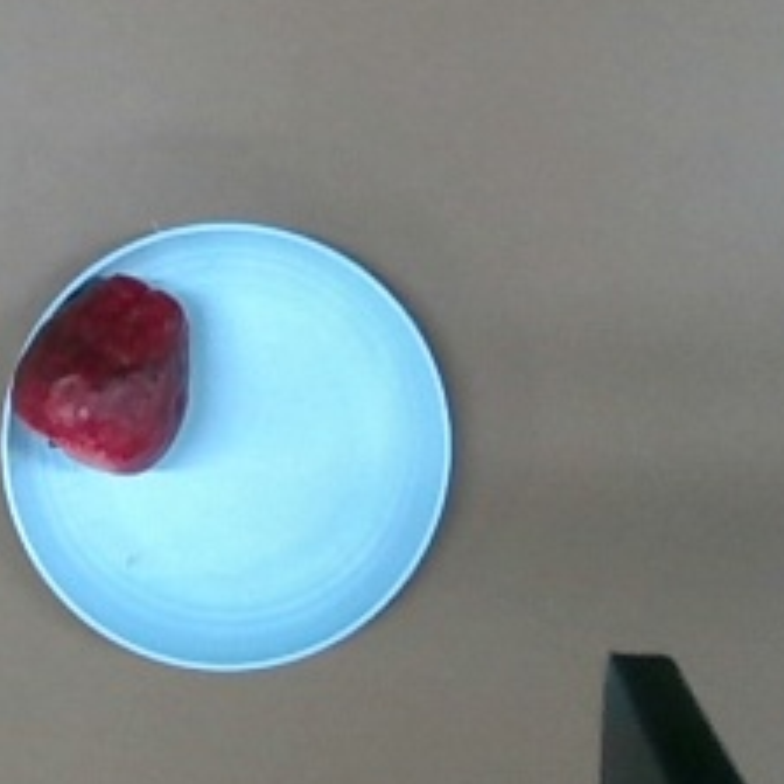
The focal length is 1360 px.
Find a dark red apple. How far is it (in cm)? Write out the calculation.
Location: (103, 383)
Opposite edges: (71, 452), (152, 289)
Span in pixels = √((152 − 71)² + (452 − 289)²) = 182 px
Real span ≈ 7.5 cm
Depth = focal length × real span ÷ span in pixels = 1360 × 7.5 ÷ 182 = 56.0 cm
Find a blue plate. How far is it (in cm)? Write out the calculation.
Location: (281, 523)
Opposite edges: (122, 641), (339, 257)
Span in pixels = √((339 − 122)² + (641 − 257)²) = 441 px
Real span ≈ 19.7 cm
Depth = focal length × real span ÷ span in pixels = 1360 × 19.7 ÷ 441 = 60.8 cm
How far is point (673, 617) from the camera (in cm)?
62.9
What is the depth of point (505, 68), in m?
0.627
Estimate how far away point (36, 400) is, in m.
0.552
